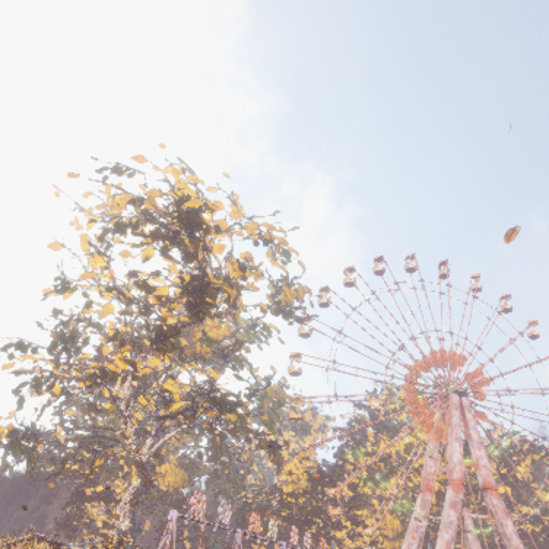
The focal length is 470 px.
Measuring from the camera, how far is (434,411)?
58951mm

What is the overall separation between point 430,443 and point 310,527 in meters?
18.8

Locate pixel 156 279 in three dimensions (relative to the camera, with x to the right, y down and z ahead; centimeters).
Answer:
(-770, 59, 3104)

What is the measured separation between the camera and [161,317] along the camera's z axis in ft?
100

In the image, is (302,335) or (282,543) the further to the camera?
(302,335)

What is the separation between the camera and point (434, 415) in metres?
55.5

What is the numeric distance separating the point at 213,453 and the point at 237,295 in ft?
74.5

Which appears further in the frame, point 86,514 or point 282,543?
point 86,514

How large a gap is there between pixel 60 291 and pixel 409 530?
45797mm

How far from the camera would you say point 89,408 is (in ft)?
137

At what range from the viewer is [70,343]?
82.3 ft

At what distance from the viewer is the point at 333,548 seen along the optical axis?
35.2 meters

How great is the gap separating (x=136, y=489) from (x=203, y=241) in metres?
21.8

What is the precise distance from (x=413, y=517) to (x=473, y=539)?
30.4 ft

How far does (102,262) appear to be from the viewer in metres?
33.8

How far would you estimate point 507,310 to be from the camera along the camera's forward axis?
69.8 meters

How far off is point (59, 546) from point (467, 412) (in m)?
46.4

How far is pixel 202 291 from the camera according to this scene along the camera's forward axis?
27802mm

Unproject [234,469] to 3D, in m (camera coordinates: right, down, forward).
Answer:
(-4.53, 22.25, 50.15)

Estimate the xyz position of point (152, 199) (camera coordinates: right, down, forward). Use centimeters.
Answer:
(-673, -390, 2683)
